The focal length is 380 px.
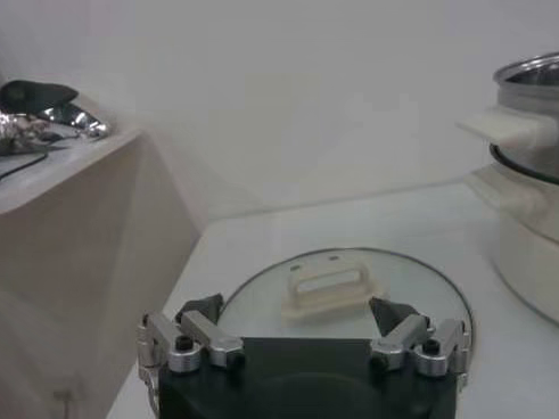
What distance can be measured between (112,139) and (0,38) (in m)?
0.273

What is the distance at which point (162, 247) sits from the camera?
77.6 centimetres

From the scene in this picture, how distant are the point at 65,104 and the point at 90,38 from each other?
0.394 feet

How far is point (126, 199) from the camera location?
0.737 m

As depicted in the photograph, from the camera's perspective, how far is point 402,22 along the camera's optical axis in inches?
22.63

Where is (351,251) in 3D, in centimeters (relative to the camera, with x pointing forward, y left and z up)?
(53.1, -10.2, -5.9)

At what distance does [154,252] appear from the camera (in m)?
0.782

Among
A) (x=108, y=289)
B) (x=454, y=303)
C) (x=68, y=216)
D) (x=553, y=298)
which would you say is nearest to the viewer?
(x=553, y=298)

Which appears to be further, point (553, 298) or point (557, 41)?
point (557, 41)

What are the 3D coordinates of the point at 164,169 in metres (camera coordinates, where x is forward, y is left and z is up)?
(0.706, 0.216, 0.076)

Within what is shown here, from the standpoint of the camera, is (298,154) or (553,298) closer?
(553,298)

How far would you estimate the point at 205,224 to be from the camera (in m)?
0.748

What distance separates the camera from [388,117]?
63.5 cm

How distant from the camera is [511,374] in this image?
31.6 centimetres

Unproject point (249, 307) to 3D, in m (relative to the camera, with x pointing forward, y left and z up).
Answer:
(0.462, 0.037, -0.121)

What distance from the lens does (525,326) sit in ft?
1.166

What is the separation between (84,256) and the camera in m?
0.799

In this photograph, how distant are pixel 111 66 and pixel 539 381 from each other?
2.345ft

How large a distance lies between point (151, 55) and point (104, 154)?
192mm

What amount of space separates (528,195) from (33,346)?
42.37 inches

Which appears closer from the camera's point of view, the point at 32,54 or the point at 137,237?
the point at 32,54

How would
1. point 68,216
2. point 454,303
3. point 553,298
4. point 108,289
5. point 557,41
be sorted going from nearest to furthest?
point 553,298 → point 454,303 → point 557,41 → point 68,216 → point 108,289

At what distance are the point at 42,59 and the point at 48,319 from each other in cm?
58.3
